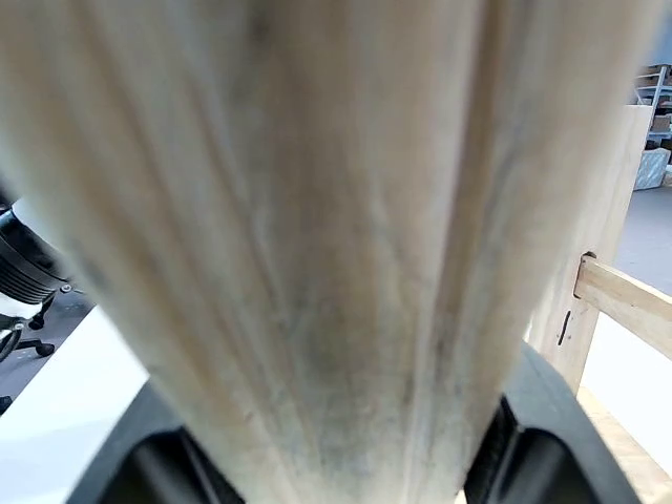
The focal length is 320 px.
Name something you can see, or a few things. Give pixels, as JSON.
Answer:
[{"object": "thin crossbar", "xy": [625, 299]}]

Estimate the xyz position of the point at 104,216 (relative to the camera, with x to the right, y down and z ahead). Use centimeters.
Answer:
(-4.6, -1.0, 6.1)

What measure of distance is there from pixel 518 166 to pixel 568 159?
0.035 feet

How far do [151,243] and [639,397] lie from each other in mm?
381

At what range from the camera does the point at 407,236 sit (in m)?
0.062

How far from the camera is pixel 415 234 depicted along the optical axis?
0.062 m

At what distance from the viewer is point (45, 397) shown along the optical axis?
0.315 meters

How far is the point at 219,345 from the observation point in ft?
0.212

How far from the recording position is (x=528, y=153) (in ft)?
0.195

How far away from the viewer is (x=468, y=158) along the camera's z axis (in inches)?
2.35

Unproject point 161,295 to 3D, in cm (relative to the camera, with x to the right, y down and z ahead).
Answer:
(-3.6, 0.5, 6.2)

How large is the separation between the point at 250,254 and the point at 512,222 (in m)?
0.050

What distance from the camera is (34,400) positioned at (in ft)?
1.020

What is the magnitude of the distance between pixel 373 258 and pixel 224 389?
4.1 centimetres

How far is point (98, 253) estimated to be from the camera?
61mm
